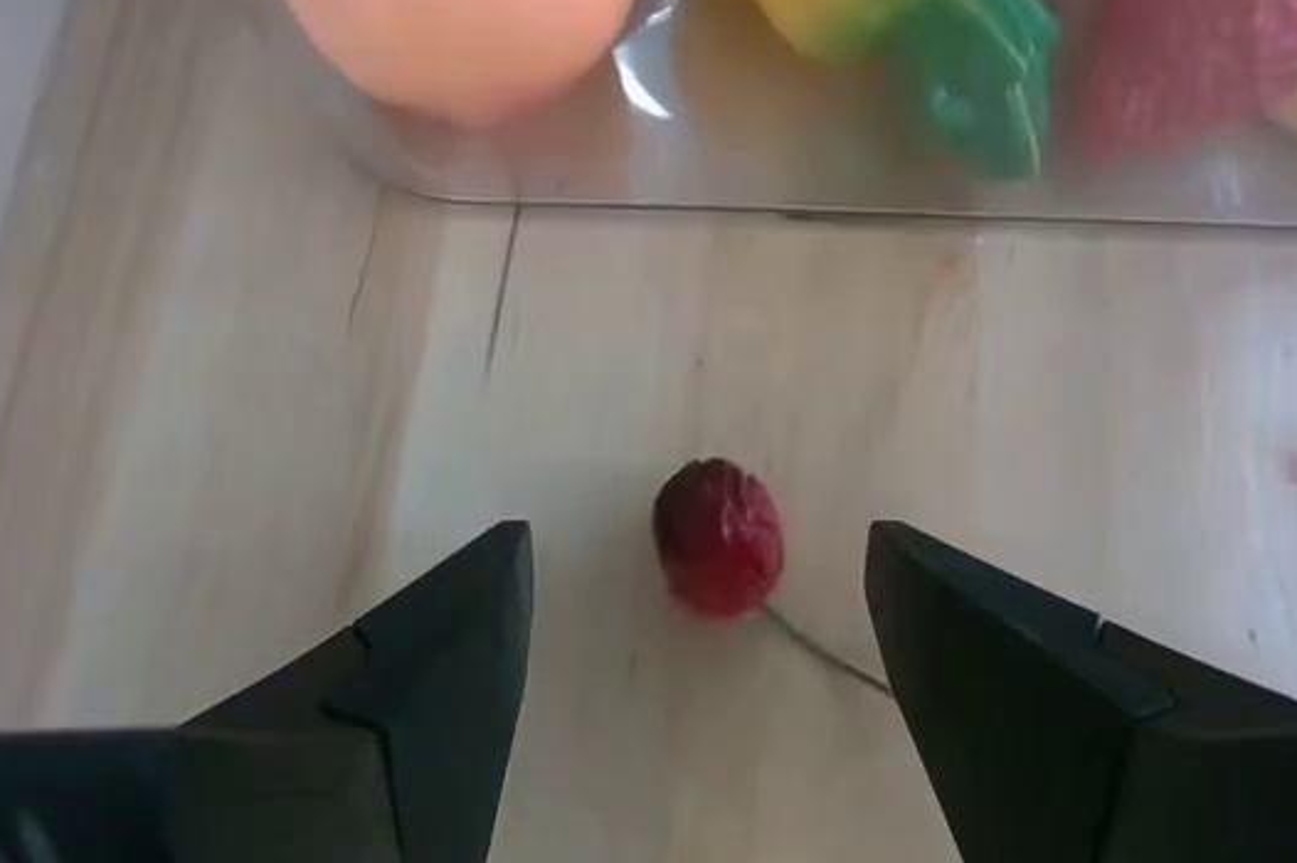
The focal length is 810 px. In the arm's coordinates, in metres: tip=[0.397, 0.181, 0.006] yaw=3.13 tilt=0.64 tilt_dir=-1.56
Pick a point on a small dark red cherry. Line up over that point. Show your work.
Small dark red cherry: at (718, 533)
Going straight down, the gripper lands at: (721, 554)
Offset right in the picture ≈ -0.001 m
Offset up in the picture ≈ 0.002 m
Picture right, in the arm's axes = (cos(yaw), sin(yaw)) = (cos(3.13), sin(3.13)) = (-1.000, 0.012)
Picture up, in the arm's axes = (-sin(yaw), cos(yaw)) = (-0.012, -1.000)
Move = offset right × picture right + offset up × picture up = -0.001 × (-1.000, 0.012) + 0.002 × (-0.012, -1.000) = (0.001, -0.002) m
Target = tip + move = (0.397, 0.181) + (0.001, -0.002) = (0.398, 0.179) m
Distance to move = √(0.001² + (-0.002)²) = 0.002 m
Lined up before the move (within 0.02 m)? 0.002 < 0.02, so yes
